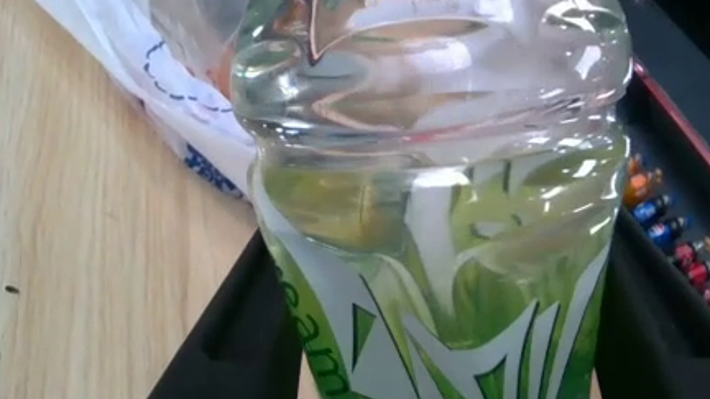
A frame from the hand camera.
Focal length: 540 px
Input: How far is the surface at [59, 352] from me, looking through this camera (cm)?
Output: 20.2 cm
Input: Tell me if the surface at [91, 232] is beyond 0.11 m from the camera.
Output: Yes
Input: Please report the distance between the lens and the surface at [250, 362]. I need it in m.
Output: 0.079 m
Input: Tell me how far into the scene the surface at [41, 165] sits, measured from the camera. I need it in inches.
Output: 9.5 in
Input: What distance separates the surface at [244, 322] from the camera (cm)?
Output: 8.8 cm
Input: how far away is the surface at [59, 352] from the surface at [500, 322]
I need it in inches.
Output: 7.2 in
